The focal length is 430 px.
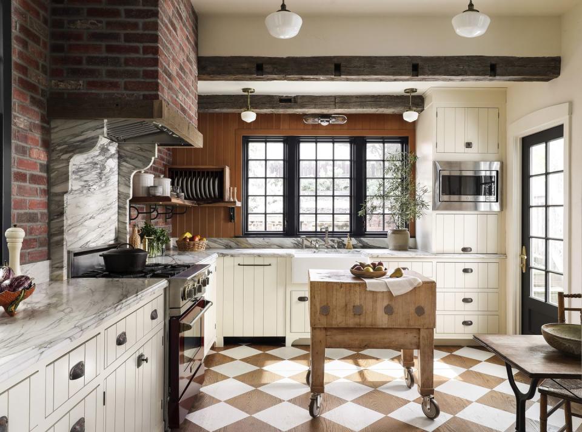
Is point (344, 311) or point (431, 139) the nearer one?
point (344, 311)

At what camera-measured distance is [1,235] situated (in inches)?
84.0

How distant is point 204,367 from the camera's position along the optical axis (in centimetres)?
350

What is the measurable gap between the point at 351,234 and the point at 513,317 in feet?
6.60

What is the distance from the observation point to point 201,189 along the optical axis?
5.13 meters

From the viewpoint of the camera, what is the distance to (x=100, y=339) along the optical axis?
1.75m

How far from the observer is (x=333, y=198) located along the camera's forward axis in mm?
5496

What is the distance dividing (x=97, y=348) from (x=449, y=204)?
3.99m

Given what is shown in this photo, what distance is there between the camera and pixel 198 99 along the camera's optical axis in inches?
197

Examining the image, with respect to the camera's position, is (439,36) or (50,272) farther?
(439,36)

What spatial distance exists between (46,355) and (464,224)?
440cm

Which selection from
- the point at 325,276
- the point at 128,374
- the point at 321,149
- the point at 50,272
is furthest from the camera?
the point at 321,149

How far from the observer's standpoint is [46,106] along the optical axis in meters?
2.58

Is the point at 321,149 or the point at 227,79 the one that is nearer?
the point at 227,79

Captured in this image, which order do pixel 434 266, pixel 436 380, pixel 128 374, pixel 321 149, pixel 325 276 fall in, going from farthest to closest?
pixel 321 149, pixel 434 266, pixel 436 380, pixel 325 276, pixel 128 374

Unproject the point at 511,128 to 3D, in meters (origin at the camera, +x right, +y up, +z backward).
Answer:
(2.33, 0.92, -4.56)

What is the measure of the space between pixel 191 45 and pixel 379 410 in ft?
10.1

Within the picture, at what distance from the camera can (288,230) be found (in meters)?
5.46

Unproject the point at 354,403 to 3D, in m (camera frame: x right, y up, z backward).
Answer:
(0.47, -1.37, -3.16)

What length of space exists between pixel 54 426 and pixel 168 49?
2.28 m

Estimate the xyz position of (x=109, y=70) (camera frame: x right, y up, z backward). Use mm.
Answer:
(-1116, 892, -2654)

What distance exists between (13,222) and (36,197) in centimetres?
27

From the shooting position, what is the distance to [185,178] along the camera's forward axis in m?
5.18
